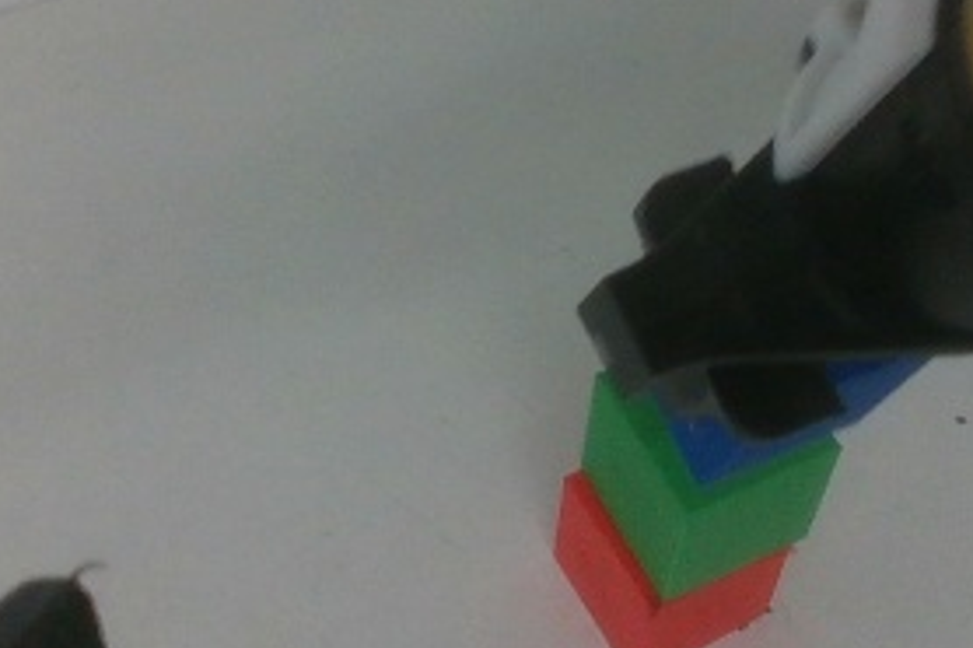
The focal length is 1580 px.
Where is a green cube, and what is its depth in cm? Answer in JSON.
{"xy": [698, 530], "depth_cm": 42.2}
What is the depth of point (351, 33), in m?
0.67
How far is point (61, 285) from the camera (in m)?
0.58
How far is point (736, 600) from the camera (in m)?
0.48
